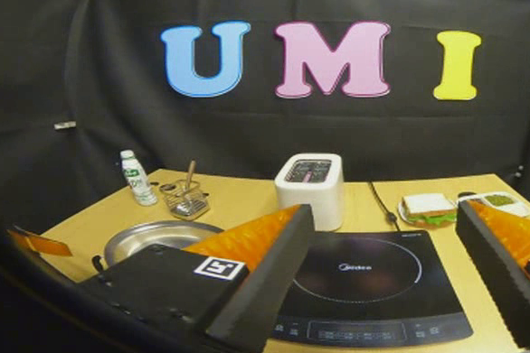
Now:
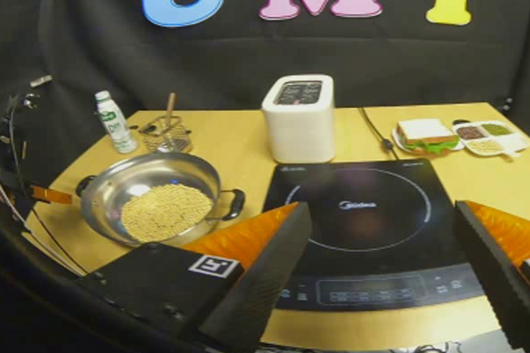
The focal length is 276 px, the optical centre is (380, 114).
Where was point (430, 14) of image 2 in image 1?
[437, 91]
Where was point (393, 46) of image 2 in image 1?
[402, 124]
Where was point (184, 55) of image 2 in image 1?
[205, 123]
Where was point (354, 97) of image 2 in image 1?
[365, 171]
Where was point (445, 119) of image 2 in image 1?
[450, 193]
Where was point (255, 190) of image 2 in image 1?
hidden
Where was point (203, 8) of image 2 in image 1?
[223, 81]
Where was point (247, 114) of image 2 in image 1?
[262, 183]
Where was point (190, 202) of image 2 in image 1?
hidden
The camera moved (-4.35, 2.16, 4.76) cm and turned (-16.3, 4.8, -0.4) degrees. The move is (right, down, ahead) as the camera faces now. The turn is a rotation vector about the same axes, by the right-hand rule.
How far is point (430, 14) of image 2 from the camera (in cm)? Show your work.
Same point in image 1: (437, 91)
Lens distortion: too large to triangulate
Depth by eye ≈ 82.0 cm
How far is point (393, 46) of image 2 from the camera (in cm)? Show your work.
Same point in image 1: (402, 124)
Lens distortion: too large to triangulate
Depth by eye ≈ 85.2 cm
